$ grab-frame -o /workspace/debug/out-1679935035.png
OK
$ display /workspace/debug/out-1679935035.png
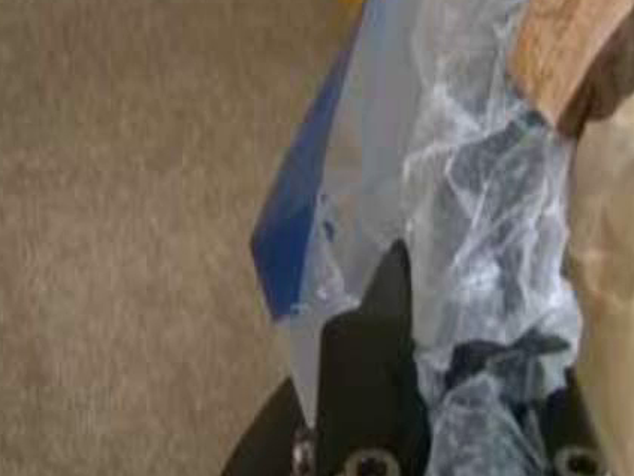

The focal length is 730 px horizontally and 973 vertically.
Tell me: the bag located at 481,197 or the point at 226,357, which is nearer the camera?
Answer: the bag located at 481,197
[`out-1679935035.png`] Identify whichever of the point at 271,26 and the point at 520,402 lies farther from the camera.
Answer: the point at 271,26
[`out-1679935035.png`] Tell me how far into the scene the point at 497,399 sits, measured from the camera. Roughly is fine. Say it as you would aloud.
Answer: ten centimetres
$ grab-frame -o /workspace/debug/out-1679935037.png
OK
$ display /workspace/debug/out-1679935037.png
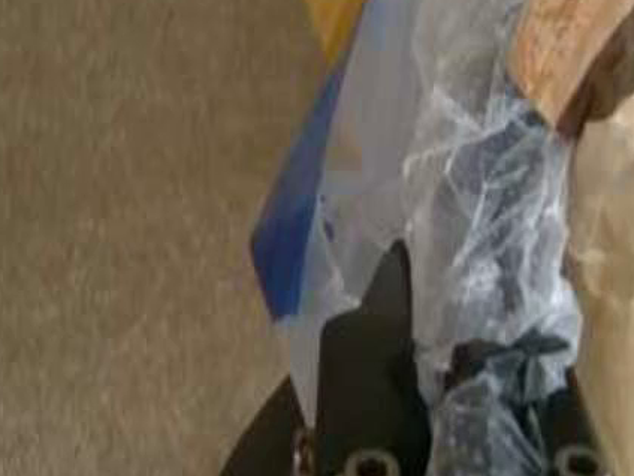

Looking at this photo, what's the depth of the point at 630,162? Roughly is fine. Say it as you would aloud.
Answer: eleven centimetres
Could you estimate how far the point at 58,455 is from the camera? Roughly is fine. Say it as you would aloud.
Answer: forty-one centimetres
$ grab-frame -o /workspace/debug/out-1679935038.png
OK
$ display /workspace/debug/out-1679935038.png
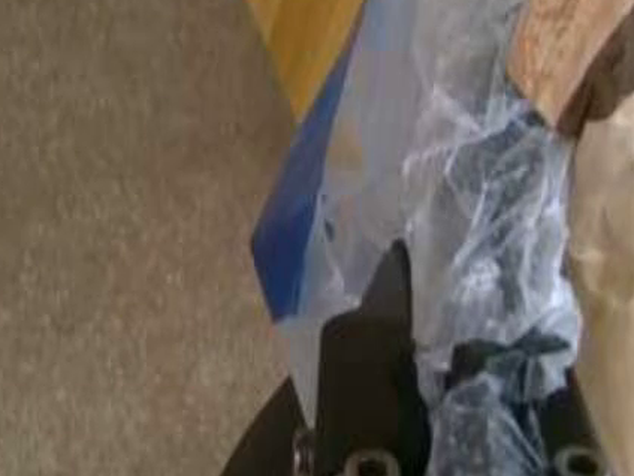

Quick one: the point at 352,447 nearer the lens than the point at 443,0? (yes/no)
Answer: yes
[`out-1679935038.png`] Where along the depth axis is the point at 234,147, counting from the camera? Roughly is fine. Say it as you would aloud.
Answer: fifty-eight centimetres
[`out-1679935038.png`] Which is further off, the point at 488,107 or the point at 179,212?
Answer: the point at 179,212
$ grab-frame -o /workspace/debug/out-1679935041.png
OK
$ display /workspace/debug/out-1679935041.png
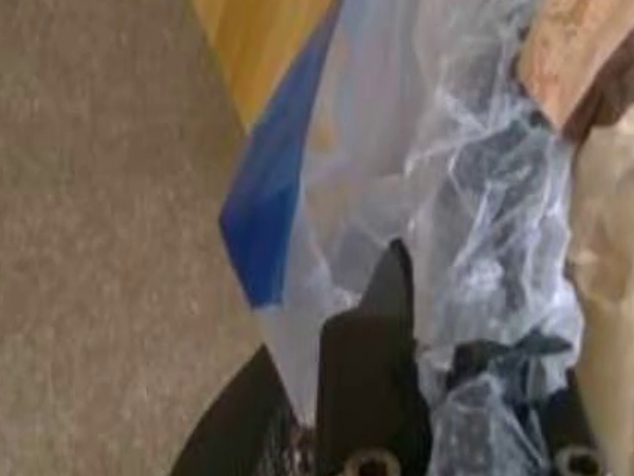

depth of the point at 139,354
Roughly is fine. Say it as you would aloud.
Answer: forty-seven centimetres
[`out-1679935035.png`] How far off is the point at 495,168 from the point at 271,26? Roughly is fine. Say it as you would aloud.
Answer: fifty-four centimetres
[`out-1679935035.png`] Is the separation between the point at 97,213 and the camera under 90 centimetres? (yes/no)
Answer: yes
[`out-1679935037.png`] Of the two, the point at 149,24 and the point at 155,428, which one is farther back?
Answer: the point at 149,24
